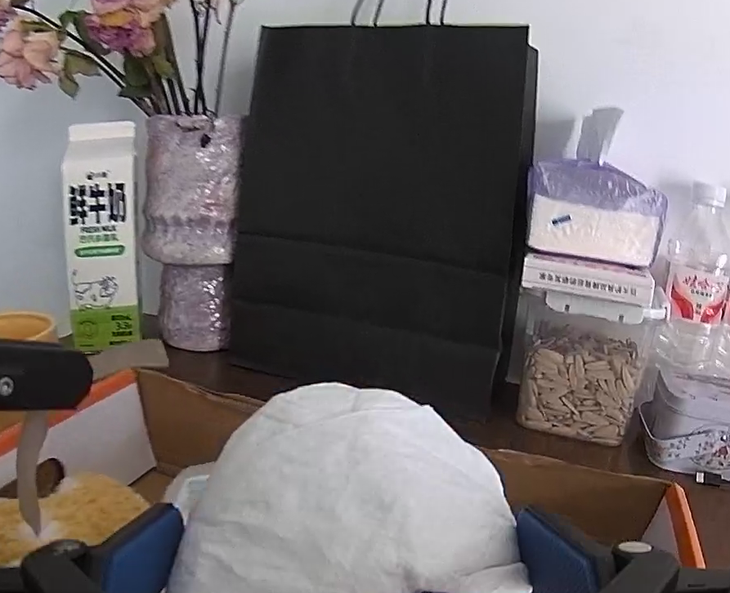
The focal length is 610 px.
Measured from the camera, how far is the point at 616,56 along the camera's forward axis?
1.660 feet

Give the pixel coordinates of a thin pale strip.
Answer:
(31,475)

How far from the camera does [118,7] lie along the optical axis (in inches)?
17.63

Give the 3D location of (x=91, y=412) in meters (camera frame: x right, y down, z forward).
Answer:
(-0.158, 0.065, 0.323)

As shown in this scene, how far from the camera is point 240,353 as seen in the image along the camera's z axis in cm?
58.5

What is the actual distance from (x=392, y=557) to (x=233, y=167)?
50.2 centimetres

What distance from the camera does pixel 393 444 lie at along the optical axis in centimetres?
13.3

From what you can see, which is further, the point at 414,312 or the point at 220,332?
the point at 220,332

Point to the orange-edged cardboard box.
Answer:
(672, 508)

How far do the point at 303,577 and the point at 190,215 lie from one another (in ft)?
1.639

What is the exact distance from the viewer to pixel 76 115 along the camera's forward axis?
74.5cm

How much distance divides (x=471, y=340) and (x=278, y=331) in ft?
0.598

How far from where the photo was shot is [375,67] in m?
0.496

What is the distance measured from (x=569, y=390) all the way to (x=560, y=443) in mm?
44

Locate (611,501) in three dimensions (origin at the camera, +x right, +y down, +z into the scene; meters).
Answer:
(0.128, 0.103, 0.282)

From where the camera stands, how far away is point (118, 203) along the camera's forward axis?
55.3 centimetres

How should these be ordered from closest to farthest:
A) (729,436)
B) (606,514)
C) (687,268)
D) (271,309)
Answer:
(606,514) → (729,436) → (687,268) → (271,309)

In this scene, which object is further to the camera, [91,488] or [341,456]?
[91,488]

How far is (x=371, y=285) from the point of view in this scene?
521mm
